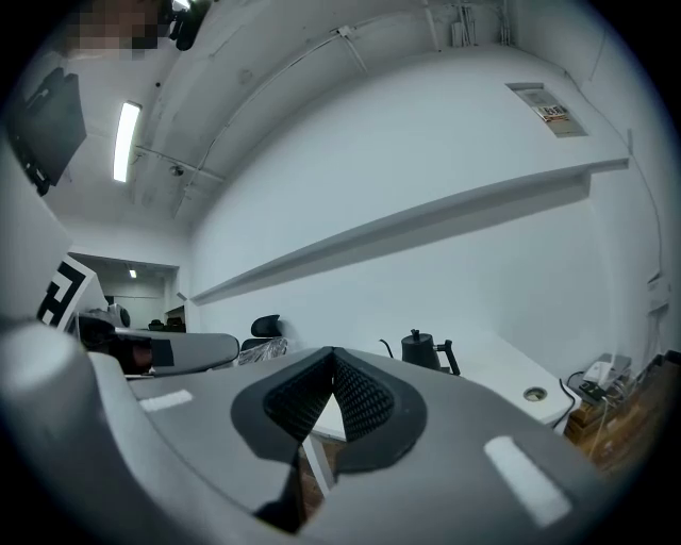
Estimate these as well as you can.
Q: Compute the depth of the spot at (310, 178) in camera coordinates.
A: 1108 millimeters.
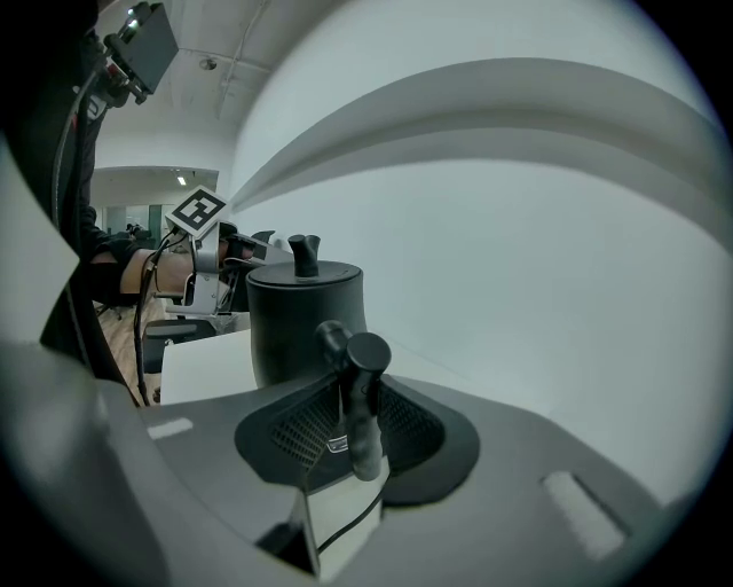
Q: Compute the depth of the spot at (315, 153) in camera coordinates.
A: 720 millimeters.
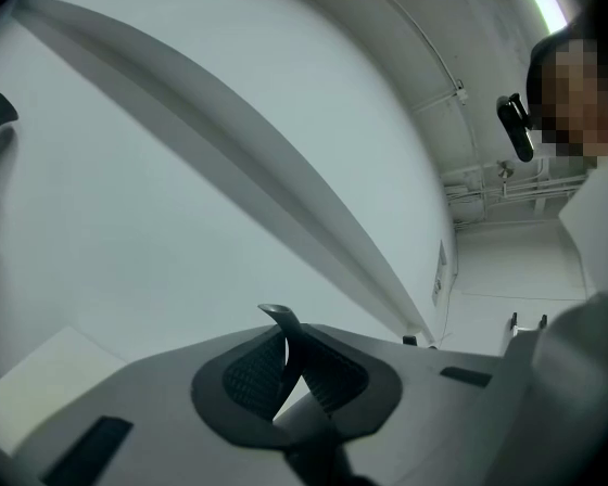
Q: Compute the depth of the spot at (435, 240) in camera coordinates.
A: 1200 millimeters.
